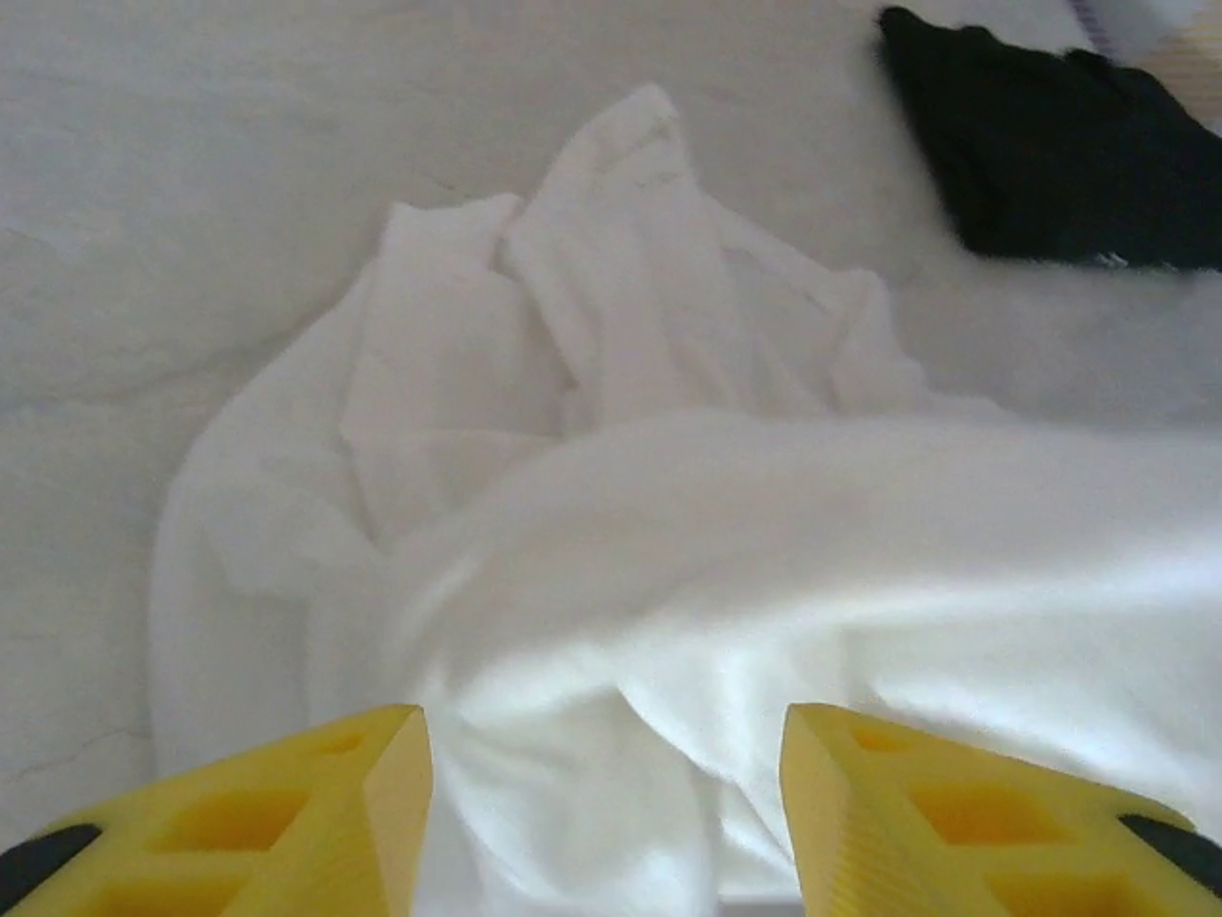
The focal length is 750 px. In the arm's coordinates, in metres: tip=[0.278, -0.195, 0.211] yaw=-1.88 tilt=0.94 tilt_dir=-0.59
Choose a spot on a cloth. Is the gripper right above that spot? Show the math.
Cloth: pixel (478, 444)
Where the gripper would land: (405, 787)
Offset right in the picture ≈ 0.015 m
Offset up in the picture ≈ 0.130 m
Picture right, in the arm's axes = (cos(yaw), sin(yaw)) = (cos(-1.88), sin(-1.88)) = (-0.304, -0.953)
Picture up, in the arm's axes = (-sin(yaw), cos(yaw)) = (0.953, -0.304)
Move = offset right × picture right + offset up × picture up = 0.015 × (-0.304, -0.953) + 0.130 × (0.953, -0.304) = (0.119, -0.054) m
Target = tip + move = (0.278, -0.195) + (0.119, -0.054) = (0.397, -0.249) m
Length of the move = √(0.119² + (-0.054)²) = 0.131 m
Lined up (within 0.02 m)? 0.131 ≥ 0.02, so no
